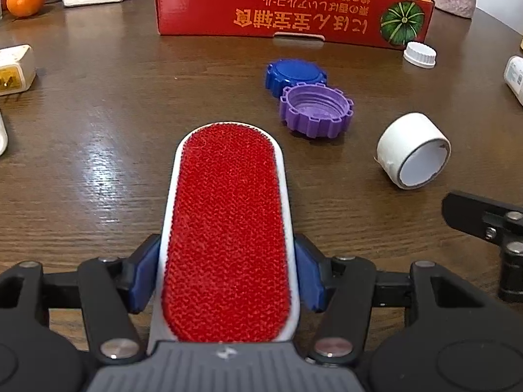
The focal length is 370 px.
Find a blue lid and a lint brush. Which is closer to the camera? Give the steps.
Blue lid: at (296, 76), depth ≈ 29.7 cm
Lint brush: at (228, 237), depth ≈ 13.8 cm
Compare the depths: 13.8 < 29.7
Closer to the camera: lint brush
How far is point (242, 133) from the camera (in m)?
0.187
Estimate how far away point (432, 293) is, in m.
0.076
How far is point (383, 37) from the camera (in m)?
0.396
